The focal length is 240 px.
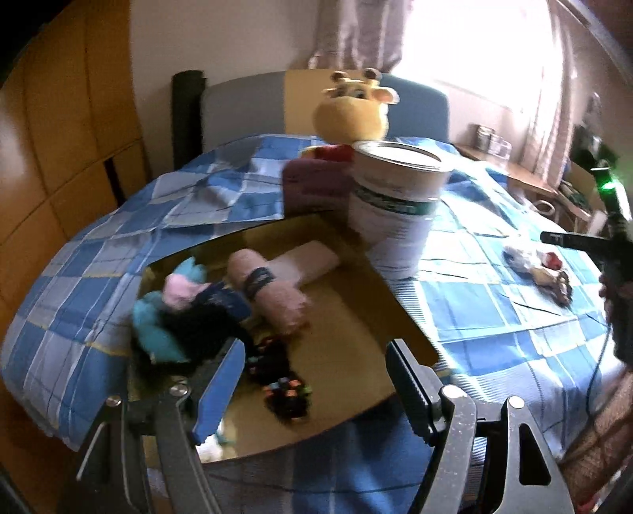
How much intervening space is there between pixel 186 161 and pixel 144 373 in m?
1.106

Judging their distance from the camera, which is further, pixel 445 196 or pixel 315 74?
pixel 315 74

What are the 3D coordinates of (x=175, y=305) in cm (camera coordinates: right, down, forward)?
(-15.5, 3.3, 24.1)

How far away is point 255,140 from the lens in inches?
26.84

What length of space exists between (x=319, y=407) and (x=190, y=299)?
0.613 ft

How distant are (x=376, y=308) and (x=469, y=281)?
0.188m

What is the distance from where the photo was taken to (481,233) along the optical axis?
43.0 cm

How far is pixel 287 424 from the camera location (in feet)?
0.623

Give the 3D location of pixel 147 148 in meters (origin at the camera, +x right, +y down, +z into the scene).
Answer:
(-0.986, -0.756, 1.037)

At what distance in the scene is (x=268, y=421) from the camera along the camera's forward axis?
19.1 centimetres

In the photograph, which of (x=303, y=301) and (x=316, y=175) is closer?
(x=303, y=301)

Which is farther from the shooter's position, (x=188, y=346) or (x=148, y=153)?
(x=148, y=153)

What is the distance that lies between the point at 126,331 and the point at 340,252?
0.328 m

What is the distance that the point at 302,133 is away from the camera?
0.869m

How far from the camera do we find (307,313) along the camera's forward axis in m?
0.282

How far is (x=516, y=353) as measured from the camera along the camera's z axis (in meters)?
0.222

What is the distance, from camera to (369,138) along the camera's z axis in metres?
0.290

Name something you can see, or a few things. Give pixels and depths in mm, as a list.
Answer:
- big tin can (396,205): 254 mm
- giraffe plush (352,110): 268 mm
- cardboard box (356,316): 277 mm
- rolled pink towel (269,288): 255 mm
- white roll (309,257): 326 mm
